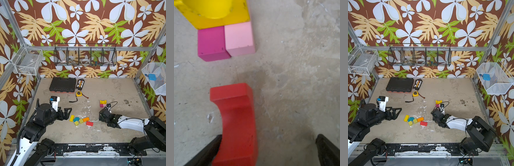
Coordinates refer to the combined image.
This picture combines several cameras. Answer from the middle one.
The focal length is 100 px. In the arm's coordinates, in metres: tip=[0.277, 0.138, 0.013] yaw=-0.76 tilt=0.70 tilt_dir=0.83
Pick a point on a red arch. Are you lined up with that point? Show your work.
Red arch: at (236, 118)
Spot straight below the gripper: (269, 139)
Offset right in the image: about -0.028 m
Offset up in the image: about 0.020 m
Image right, in the arm's axes = (cos(yaw), sin(yaw)) = (cos(-0.76), sin(-0.76)) = (0.725, -0.689)
Image up, in the arm's axes = (-sin(yaw), cos(yaw)) = (0.689, 0.725)
Move = offset right * image right + offset up * image up = -0.028 * (0.725, -0.689) + 0.020 * (0.689, 0.725) = (-0.007, 0.034) m
Goal = tip + move = (0.277, 0.138) + (-0.007, 0.034) = (0.270, 0.172) m
Distance to move = sqrt((-0.007)^2 + 0.034^2) = 0.035 m
Lined up (within 0.02 m)? 0.035 >= 0.02, so no
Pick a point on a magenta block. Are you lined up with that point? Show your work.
Magenta block: at (212, 42)
Spot straight below the gripper: (269, 139)
Offset right in the image: about -0.059 m
Offset up in the image: about 0.091 m
Image right, in the arm's axes = (cos(yaw), sin(yaw)) = (cos(-0.76), sin(-0.76)) = (0.725, -0.689)
Image up, in the arm's axes = (-sin(yaw), cos(yaw)) = (0.689, 0.725)
Move = offset right * image right + offset up * image up = -0.059 * (0.725, -0.689) + 0.091 * (0.689, 0.725) = (0.020, 0.107) m
Goal = tip + move = (0.277, 0.138) + (0.020, 0.107) = (0.297, 0.245) m
Distance to move = sqrt(0.020^2 + 0.107^2) = 0.109 m
Lined up (within 0.02 m)? 0.109 >= 0.02, so no
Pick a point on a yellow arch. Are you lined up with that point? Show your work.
Yellow arch: at (215, 13)
Spot straight below the gripper: (269, 139)
Offset right in the image: about -0.051 m
Offset up in the image: about 0.110 m
Image right, in the arm's axes = (cos(yaw), sin(yaw)) = (cos(-0.76), sin(-0.76)) = (0.725, -0.689)
Image up, in the arm's axes = (-sin(yaw), cos(yaw)) = (0.689, 0.725)
Move = offset right * image right + offset up * image up = -0.051 * (0.725, -0.689) + 0.110 * (0.689, 0.725) = (0.039, 0.115) m
Goal = tip + move = (0.277, 0.138) + (0.039, 0.115) = (0.316, 0.253) m
Distance to move = sqrt(0.039^2 + 0.115^2) = 0.121 m
Lined up (within 0.02 m)? 0.121 >= 0.02, so no
